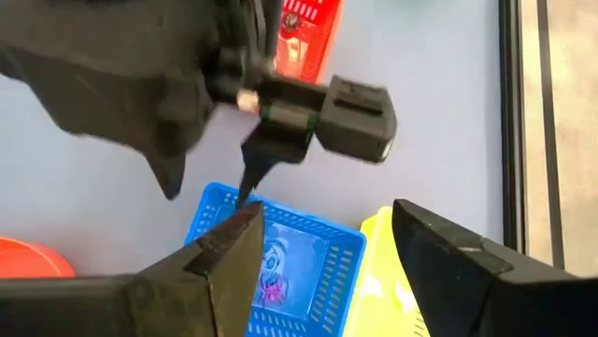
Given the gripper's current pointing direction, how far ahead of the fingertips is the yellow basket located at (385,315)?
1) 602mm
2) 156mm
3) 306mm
2
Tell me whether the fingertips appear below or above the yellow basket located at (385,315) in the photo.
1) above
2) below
1
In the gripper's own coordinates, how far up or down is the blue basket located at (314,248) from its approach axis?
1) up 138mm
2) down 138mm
2
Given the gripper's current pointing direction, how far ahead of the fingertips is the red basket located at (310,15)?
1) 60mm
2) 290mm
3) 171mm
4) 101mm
2
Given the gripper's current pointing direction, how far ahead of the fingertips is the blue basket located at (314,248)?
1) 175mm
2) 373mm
1
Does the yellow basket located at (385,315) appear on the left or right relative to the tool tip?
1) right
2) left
1
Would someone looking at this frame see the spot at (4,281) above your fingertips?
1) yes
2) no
2
